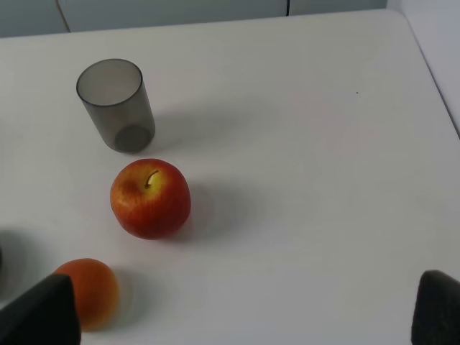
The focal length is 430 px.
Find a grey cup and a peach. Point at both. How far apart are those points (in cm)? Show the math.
Grey cup: pixel (116, 104), depth ≈ 43.8 cm
Peach: pixel (90, 291), depth ≈ 38.9 cm
Difference in the image plane ≈ 17.5 cm
Depth difference = 43.8 - 38.9 = 4.9 cm
Distance = sqrt(difference in the image plane^2 + depth difference^2) = sqrt(17.5^2 + 4.9^2) = 18.2 cm
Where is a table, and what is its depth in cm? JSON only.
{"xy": [323, 144], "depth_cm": 51.7}
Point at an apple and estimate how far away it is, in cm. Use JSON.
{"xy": [149, 199], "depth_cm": 40.9}
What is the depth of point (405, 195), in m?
0.477
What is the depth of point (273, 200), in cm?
48.1
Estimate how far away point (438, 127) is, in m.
0.523
